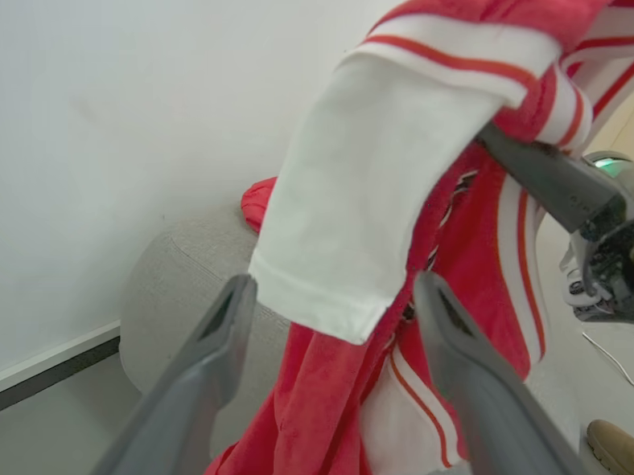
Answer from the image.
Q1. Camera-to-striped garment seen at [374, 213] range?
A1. around 158 millimetres

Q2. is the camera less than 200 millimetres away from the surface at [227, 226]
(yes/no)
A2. no

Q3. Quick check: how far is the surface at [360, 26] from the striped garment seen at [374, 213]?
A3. around 830 millimetres

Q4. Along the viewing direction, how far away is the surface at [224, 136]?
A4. around 683 millimetres

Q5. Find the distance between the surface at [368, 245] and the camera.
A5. around 163 millimetres

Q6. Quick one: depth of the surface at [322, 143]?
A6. around 157 millimetres

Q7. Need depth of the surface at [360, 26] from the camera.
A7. around 855 millimetres

